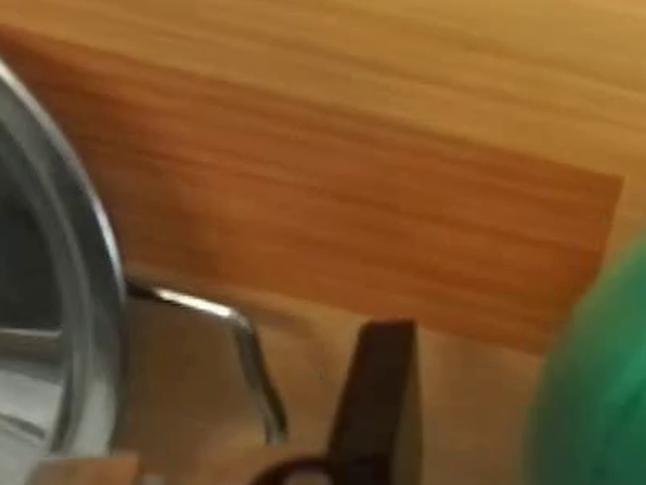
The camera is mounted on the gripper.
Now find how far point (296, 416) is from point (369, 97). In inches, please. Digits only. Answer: 2.1
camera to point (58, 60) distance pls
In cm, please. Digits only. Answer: 19.5
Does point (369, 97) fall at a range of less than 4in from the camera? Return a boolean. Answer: False
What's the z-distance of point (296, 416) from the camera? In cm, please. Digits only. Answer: 19.8
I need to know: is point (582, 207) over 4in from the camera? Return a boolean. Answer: True
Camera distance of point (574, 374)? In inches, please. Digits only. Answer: 5.9
